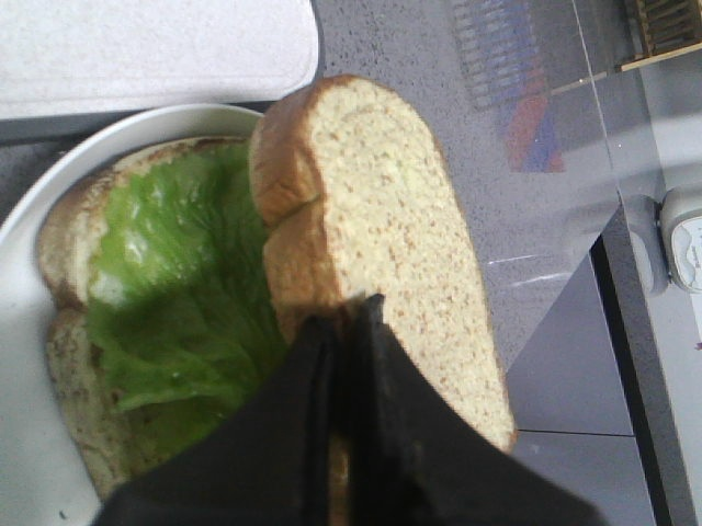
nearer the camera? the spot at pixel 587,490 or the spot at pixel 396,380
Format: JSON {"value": "spot at pixel 396,380"}
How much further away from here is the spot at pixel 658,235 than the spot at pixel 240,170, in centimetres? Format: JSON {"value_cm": 90.8}
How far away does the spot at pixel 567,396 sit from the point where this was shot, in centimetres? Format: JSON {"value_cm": 95.4}
